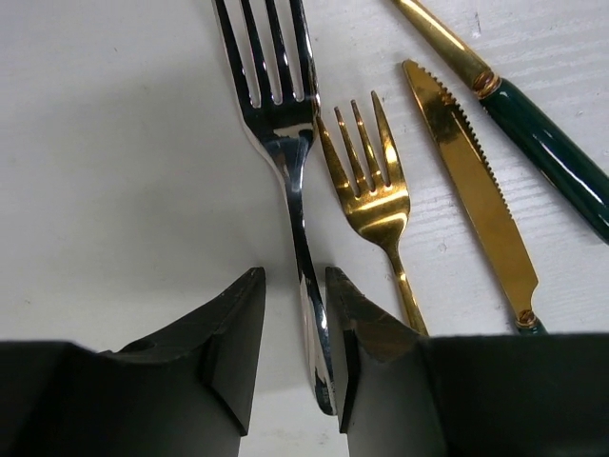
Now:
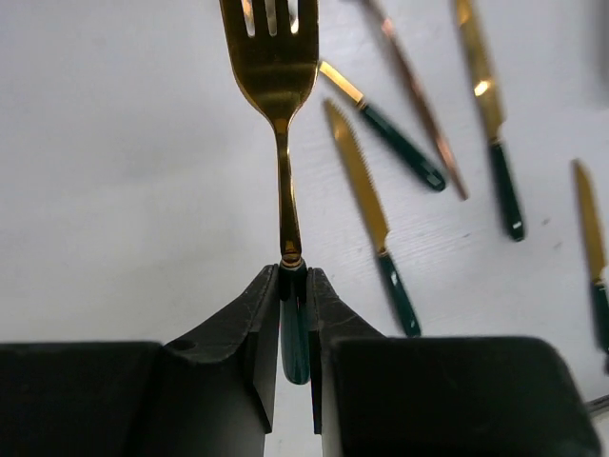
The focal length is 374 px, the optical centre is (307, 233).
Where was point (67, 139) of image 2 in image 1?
out of view
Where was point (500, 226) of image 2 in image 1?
out of view
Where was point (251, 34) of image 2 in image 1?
moved
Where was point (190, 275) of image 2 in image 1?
hidden
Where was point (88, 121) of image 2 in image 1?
[21, 76]
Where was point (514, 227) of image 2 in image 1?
out of view
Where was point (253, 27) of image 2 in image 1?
moved
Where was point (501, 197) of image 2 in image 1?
out of view
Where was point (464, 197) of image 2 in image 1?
out of view
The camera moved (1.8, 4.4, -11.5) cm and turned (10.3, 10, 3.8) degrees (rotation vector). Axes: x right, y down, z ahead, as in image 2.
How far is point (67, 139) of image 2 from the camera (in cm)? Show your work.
In image 1: out of view, so can't triangulate
Depth by eye ~ 22.0 cm
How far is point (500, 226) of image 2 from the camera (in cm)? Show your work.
In image 1: out of view, so can't triangulate
Depth by eye ~ 29.2 cm
